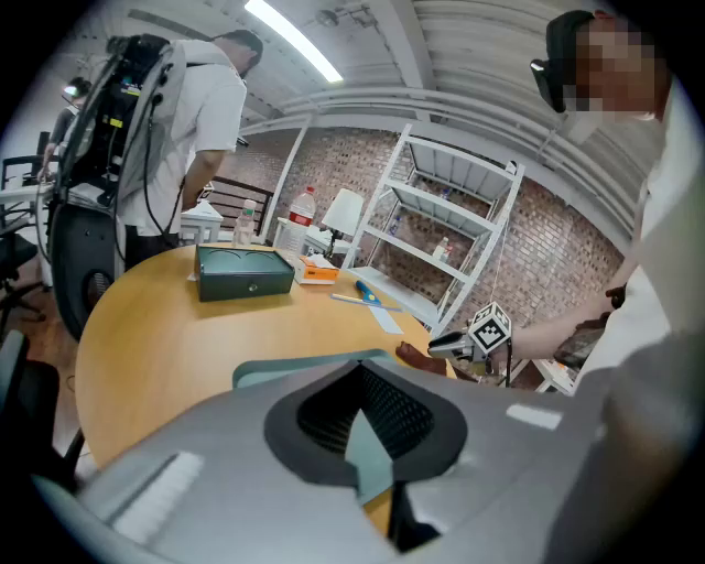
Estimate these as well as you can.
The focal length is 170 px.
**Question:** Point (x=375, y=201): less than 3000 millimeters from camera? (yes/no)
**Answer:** yes

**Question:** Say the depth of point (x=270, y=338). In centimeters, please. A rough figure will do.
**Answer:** 31

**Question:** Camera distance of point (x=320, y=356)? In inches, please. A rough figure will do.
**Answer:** 12

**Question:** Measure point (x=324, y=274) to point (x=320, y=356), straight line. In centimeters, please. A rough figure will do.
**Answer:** 35

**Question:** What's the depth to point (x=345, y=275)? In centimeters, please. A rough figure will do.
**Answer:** 83

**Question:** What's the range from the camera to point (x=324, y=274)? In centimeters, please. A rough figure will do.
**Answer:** 61

